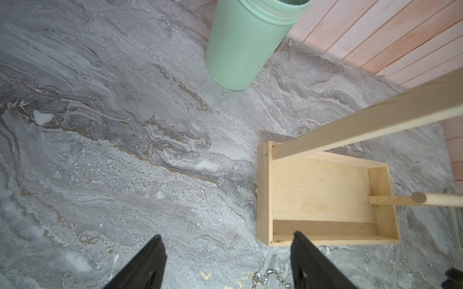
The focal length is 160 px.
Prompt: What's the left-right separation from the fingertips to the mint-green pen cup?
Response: right 0.029 m

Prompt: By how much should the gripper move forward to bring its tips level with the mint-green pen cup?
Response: ~0.169 m

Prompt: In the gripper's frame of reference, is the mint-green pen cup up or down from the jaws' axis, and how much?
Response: up 0.123 m

